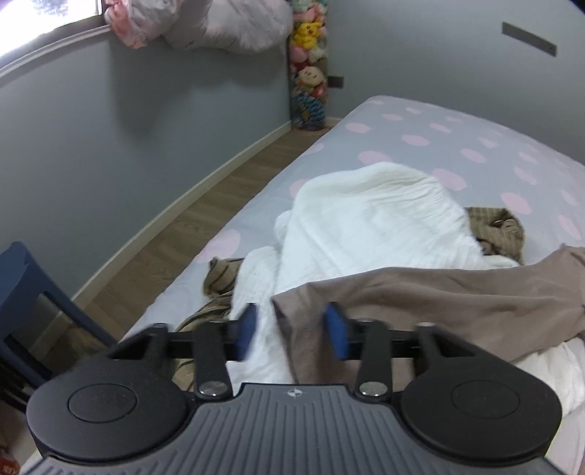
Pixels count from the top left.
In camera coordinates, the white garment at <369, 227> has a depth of 230 millimetres.
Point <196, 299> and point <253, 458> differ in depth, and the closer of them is point <253, 458>.
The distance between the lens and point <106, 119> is 709 millimetres.
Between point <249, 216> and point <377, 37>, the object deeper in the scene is point <377, 37>.
